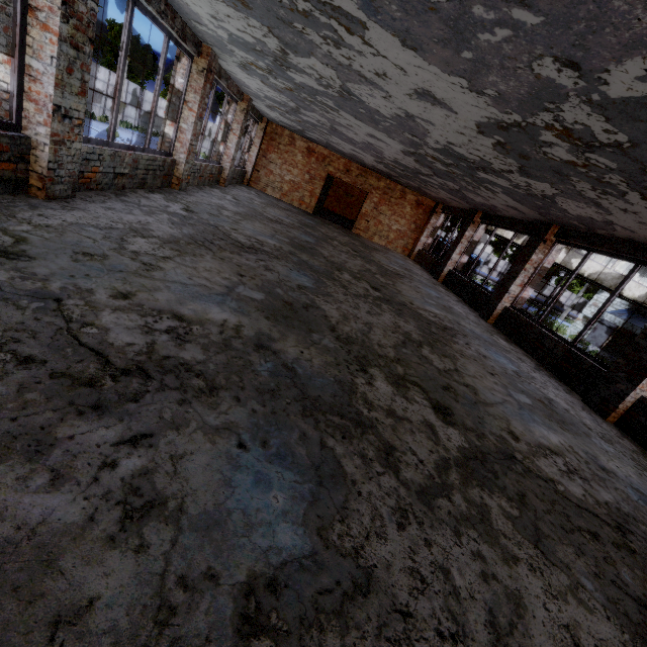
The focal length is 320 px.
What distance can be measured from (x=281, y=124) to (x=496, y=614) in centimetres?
1769

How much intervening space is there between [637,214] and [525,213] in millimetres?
4468

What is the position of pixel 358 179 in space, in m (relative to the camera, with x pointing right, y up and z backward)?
(1.85, 7.63, -17.12)

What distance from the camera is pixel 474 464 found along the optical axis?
298 centimetres

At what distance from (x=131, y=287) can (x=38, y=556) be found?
8.19 ft

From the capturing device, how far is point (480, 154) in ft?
19.2

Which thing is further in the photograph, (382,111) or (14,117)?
(382,111)

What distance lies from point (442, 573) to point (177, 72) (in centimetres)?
988

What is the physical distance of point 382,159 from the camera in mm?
11531

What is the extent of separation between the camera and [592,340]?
88.1ft

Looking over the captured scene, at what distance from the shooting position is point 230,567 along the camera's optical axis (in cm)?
146

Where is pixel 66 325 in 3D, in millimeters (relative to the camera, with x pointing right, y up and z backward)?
(-1903, -11, -2393)

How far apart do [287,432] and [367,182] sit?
17.2 meters

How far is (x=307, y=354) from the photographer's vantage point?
3518 mm

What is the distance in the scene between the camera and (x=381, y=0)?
2863mm

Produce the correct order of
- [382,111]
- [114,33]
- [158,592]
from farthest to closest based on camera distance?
[114,33] → [382,111] → [158,592]

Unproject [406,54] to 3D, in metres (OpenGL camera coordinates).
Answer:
(0.92, 2.98, -3.57)

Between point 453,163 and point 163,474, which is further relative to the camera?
point 453,163

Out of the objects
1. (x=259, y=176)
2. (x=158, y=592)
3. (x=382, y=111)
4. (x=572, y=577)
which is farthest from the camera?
(x=259, y=176)

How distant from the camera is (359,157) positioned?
13.9 m

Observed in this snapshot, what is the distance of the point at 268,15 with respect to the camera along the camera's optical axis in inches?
167

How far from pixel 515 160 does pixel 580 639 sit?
5.93 metres

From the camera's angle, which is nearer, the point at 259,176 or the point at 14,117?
the point at 14,117
